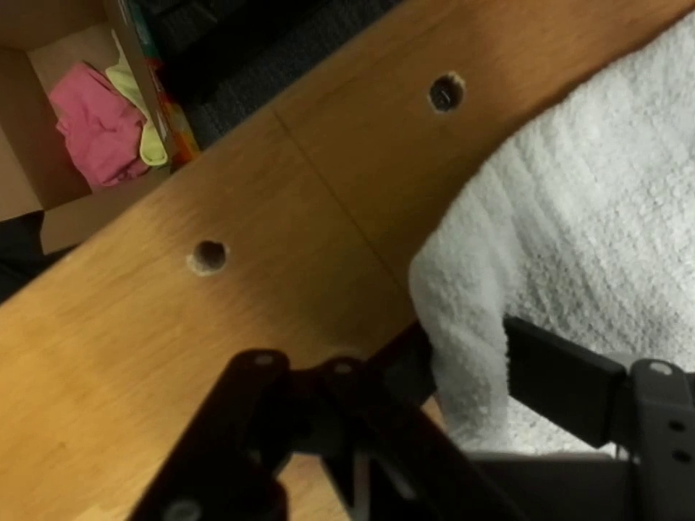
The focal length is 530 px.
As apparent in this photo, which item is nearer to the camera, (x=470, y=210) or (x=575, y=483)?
(x=575, y=483)

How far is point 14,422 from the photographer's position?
0.17m

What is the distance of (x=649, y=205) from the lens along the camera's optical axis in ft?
0.45

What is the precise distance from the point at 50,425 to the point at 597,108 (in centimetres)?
18.7

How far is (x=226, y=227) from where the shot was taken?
154 mm

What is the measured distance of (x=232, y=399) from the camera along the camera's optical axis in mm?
110

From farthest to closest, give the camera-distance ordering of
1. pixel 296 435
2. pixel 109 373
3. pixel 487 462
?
pixel 109 373 → pixel 296 435 → pixel 487 462

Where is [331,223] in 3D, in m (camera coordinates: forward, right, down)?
(0.152, -0.004, -0.010)

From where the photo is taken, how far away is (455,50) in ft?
0.46

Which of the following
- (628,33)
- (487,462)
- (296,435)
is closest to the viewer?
(487,462)

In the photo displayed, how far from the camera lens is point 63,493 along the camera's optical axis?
178 millimetres

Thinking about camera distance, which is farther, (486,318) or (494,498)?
(486,318)

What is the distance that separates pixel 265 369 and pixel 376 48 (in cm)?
8.7

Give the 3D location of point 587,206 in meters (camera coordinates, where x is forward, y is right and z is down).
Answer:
(0.137, 0.063, -0.014)

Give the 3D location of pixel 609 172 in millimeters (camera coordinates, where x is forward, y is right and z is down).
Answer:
(136, 68, -23)

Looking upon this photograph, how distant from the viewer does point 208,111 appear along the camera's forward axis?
103.3 cm

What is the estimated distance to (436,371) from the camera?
143mm

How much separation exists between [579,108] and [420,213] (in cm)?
5.0

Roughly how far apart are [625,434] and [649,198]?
0.06 metres

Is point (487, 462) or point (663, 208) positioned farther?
point (663, 208)

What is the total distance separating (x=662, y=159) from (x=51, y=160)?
102.7 cm

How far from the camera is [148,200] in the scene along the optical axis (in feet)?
0.50

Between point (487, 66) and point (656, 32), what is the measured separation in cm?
4.5
